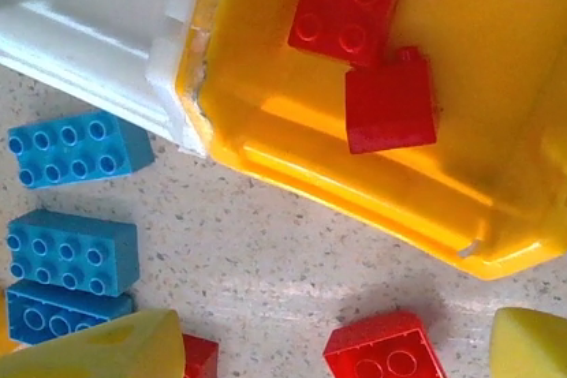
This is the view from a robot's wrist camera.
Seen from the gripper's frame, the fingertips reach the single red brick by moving 24 mm to the right, 117 mm down and 97 mm forward.
